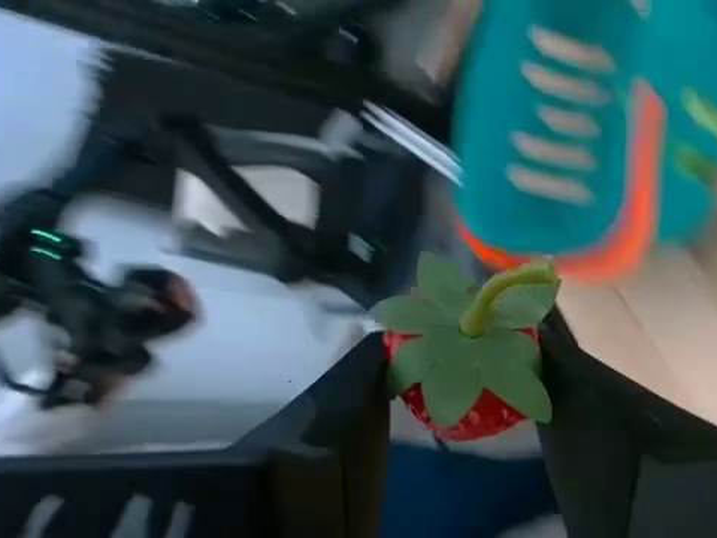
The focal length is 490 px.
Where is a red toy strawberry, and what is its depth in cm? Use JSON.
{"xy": [462, 328], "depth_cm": 9.4}
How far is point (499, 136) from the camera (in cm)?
35.9
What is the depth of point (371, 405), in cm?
7.7
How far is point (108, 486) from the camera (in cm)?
3.6
